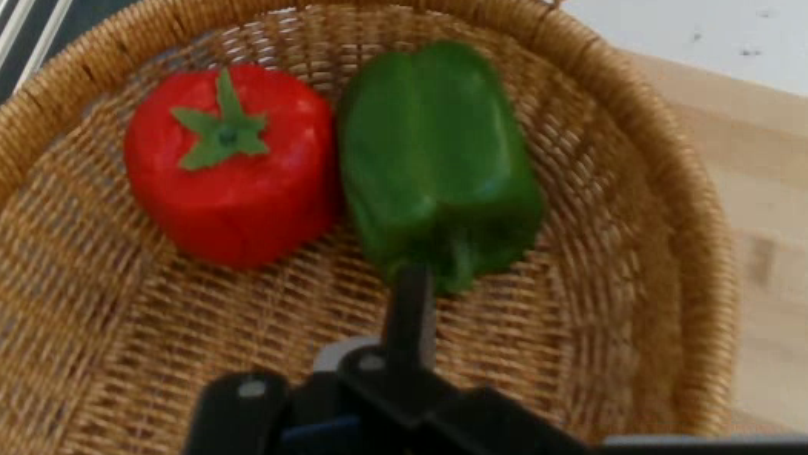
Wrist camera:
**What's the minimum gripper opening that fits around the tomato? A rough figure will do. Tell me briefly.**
The real width of the tomato is roughly 7 centimeters.

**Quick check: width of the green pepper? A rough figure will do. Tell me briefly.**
The green pepper has a width of 6 centimeters.

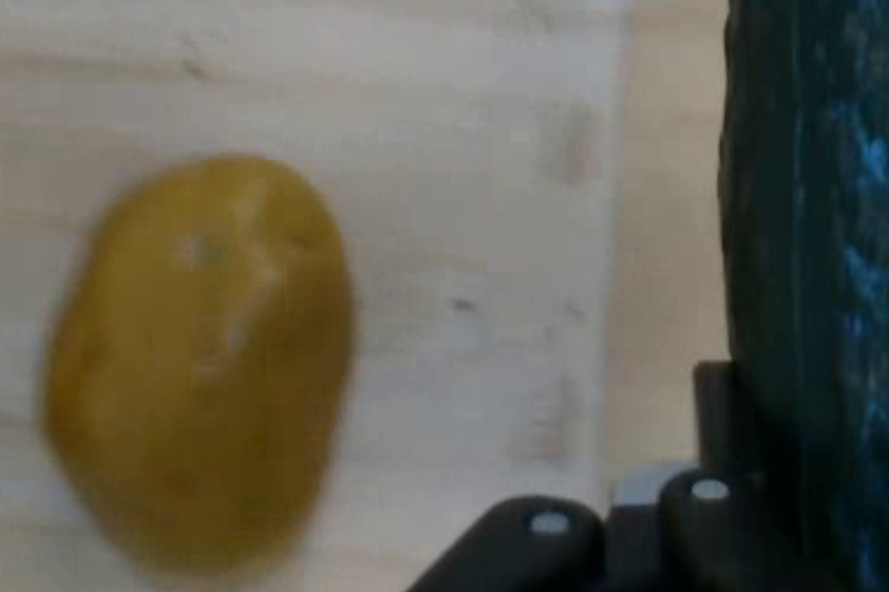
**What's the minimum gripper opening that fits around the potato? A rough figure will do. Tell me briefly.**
The real width of the potato is roughly 6 centimeters.

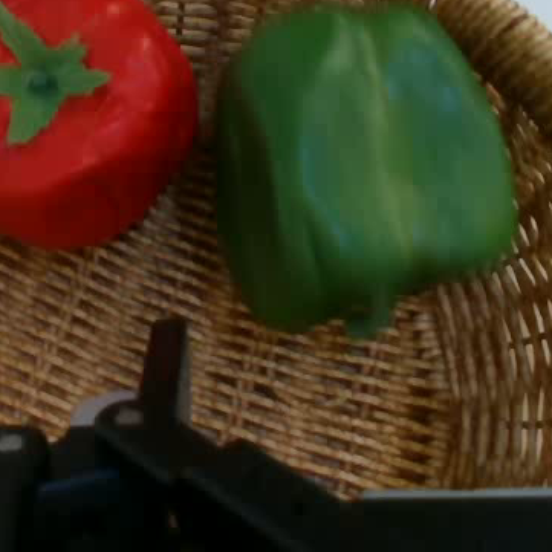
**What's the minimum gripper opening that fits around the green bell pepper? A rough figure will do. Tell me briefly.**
The real width of the green bell pepper is roughly 7 centimeters.

